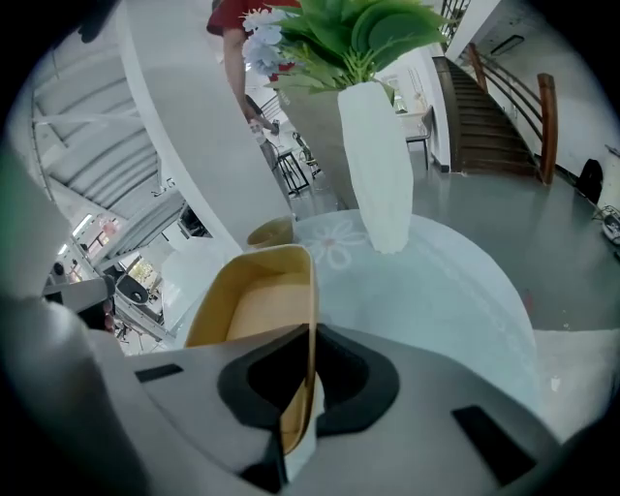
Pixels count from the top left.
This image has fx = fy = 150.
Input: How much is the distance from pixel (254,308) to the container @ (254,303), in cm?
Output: 0.6 centimeters or so.
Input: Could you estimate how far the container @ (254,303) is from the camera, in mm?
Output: The camera is 155 millimeters from the container @ (254,303).
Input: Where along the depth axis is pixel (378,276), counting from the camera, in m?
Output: It's about 0.186 meters away.
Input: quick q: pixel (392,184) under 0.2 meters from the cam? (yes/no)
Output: yes
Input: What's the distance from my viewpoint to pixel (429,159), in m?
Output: 1.491 meters, roughly.
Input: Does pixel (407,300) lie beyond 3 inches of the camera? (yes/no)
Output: yes
